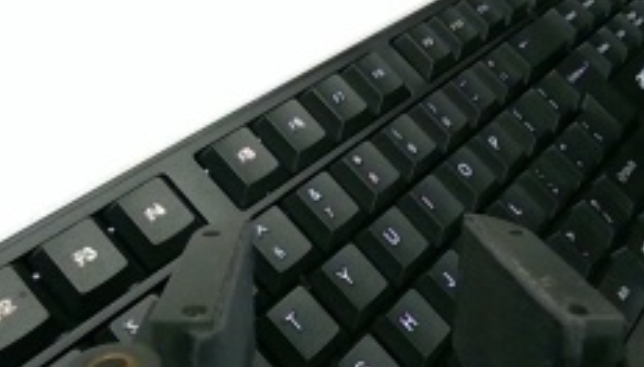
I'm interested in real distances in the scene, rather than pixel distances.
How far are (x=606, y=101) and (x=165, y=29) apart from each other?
16.2cm

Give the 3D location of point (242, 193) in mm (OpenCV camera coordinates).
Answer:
(-20, 3, 149)

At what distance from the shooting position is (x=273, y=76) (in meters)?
0.206

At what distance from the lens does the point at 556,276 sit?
81 millimetres

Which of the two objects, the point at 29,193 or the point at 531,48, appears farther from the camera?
the point at 531,48

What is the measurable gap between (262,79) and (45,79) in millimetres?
67

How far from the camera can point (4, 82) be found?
167 mm

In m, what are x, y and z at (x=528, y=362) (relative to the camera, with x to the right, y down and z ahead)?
(0.027, 0.024, 0.079)

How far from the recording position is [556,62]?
0.238m

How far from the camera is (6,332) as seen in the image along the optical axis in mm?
112

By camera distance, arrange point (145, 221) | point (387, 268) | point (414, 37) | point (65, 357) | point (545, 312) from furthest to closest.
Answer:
point (414, 37)
point (387, 268)
point (145, 221)
point (65, 357)
point (545, 312)

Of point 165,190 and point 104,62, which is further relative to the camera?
point 104,62

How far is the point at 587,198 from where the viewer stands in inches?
7.78

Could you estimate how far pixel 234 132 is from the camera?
157 millimetres

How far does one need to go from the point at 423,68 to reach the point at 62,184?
0.386 feet

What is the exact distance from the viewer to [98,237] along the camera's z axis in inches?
5.05

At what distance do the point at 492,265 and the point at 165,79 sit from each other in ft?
0.434

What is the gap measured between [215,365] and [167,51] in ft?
0.472

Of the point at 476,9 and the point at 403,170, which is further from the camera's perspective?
the point at 476,9

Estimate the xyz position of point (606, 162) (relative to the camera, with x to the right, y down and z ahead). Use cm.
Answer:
(10.1, -0.7, 21.8)

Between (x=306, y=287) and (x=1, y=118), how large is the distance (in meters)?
0.095

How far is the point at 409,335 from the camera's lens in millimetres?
145

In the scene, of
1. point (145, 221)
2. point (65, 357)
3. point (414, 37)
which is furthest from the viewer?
point (414, 37)
